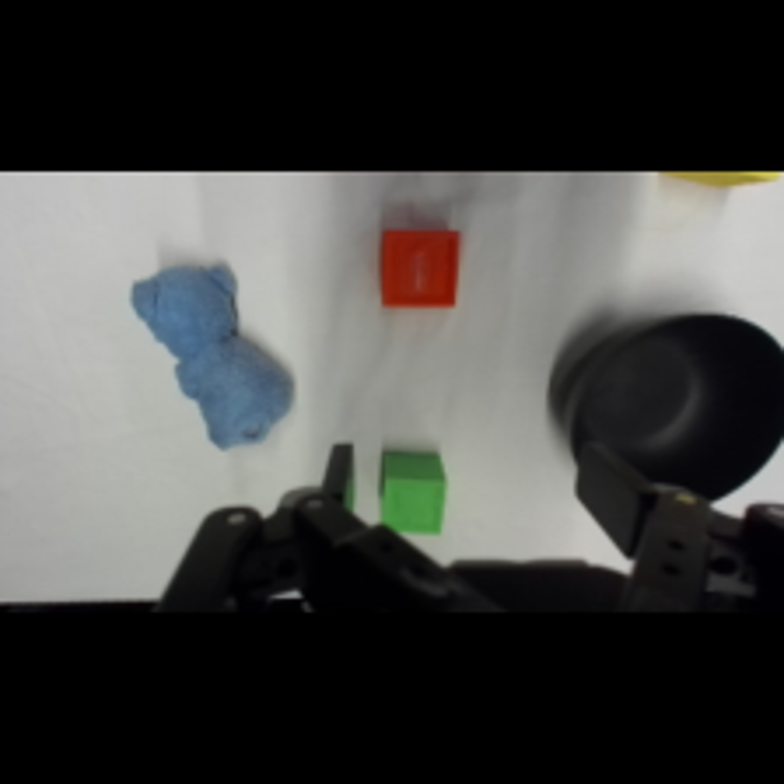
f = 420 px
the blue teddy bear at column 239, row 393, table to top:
66 mm
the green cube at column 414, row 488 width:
56 mm
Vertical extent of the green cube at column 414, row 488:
52 mm
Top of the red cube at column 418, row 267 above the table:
53 mm
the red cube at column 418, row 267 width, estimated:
54 mm
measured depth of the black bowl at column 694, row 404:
390 mm
